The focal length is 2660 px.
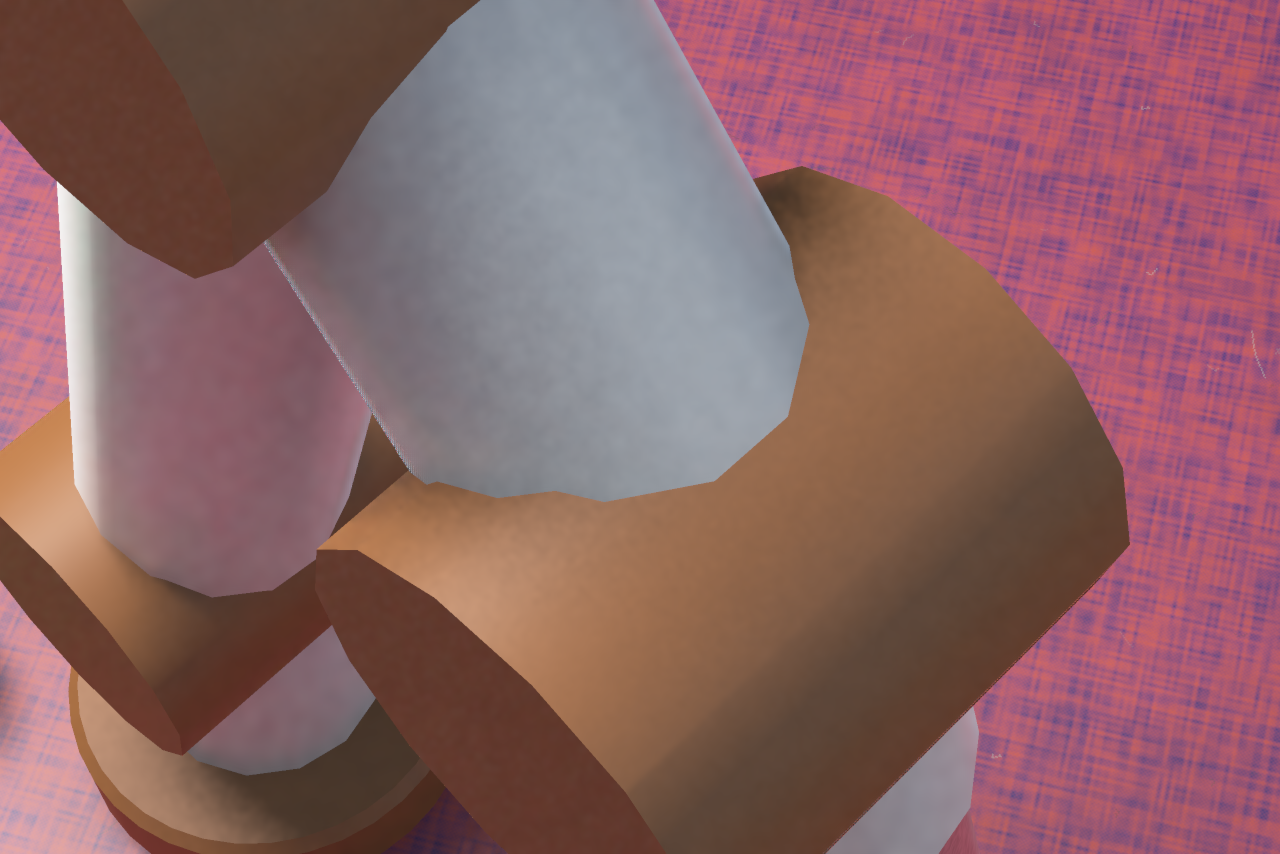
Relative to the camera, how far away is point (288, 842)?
891 millimetres

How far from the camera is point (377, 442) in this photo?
0.794 meters

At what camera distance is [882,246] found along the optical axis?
483mm

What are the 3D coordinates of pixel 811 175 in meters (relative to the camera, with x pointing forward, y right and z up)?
(0.503, 0.032, 0.048)

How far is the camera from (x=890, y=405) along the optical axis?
18.47 inches

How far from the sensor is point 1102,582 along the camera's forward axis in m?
0.971

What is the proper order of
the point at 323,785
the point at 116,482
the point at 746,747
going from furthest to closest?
the point at 323,785, the point at 116,482, the point at 746,747

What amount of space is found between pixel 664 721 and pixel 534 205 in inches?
3.49

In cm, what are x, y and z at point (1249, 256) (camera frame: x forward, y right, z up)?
(104.1, 23.9, 6.7)

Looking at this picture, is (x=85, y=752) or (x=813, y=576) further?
(x=85, y=752)

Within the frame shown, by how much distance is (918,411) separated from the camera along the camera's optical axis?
0.470 meters

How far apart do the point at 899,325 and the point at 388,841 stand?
0.490 metres

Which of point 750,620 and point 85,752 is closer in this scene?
point 750,620

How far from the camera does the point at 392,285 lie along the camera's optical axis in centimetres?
44.5

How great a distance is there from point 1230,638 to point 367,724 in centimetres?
31.1

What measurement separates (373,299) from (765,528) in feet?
0.255

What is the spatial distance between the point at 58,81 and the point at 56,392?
23.80 inches

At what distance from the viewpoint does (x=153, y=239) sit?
0.456 metres

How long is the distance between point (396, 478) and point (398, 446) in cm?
31.9

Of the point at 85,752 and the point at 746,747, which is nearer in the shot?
the point at 746,747

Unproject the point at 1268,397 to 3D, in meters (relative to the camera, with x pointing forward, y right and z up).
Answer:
(1.009, 0.238, 0.011)

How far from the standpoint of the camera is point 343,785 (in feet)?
2.954

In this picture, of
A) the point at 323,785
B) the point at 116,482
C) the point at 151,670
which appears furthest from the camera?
the point at 323,785
